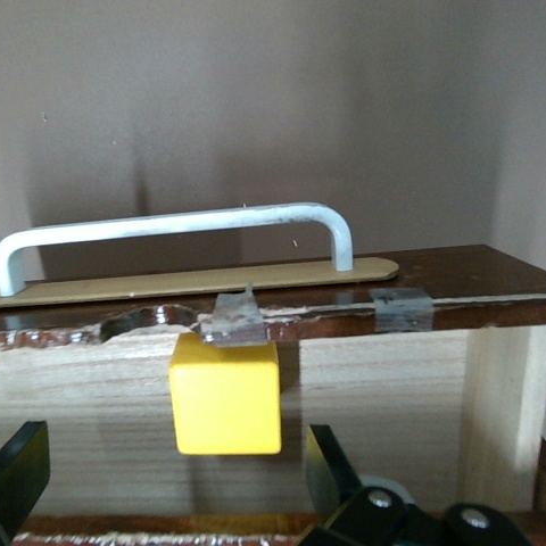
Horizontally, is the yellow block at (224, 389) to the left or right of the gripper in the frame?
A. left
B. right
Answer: B
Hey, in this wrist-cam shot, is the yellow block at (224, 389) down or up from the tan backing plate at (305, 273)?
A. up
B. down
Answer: B
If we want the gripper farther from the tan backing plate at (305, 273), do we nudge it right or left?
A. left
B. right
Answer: A
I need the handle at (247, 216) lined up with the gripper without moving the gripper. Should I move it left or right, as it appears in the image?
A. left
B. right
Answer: A
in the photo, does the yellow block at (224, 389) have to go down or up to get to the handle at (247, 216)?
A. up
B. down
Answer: A
